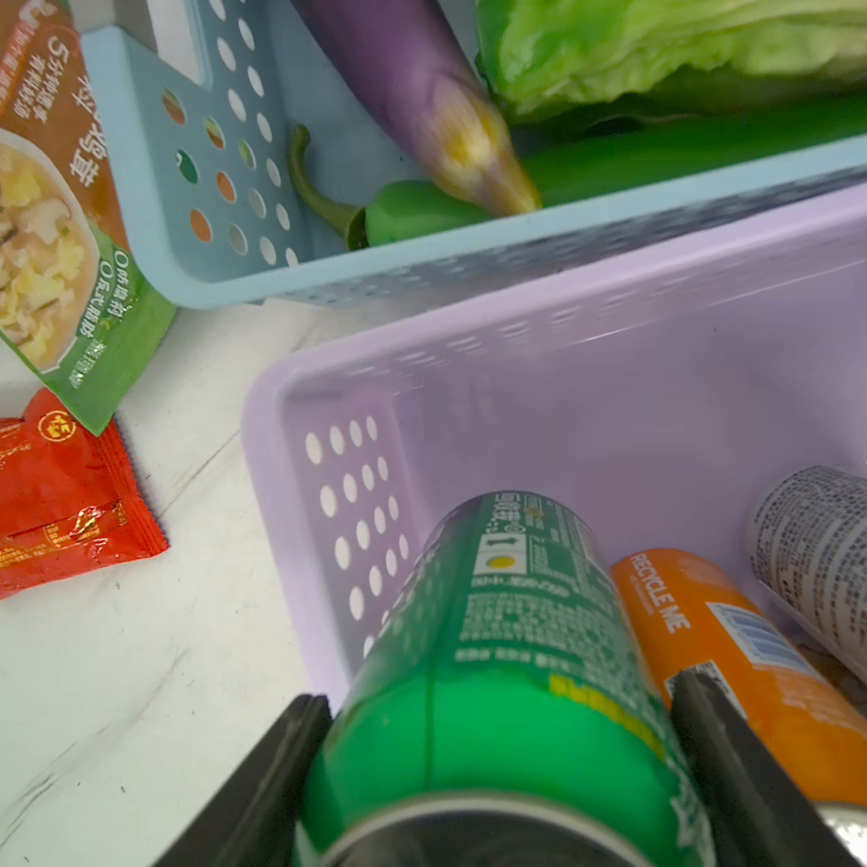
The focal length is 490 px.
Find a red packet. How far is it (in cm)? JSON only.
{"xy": [22, 511], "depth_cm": 20.2}
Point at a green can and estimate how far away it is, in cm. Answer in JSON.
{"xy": [503, 660], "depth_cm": 6.8}
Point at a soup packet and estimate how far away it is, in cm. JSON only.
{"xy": [0, 194], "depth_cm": 19.2}
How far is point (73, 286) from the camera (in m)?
0.193
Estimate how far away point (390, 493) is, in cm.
18.2
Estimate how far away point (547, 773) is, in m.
0.059
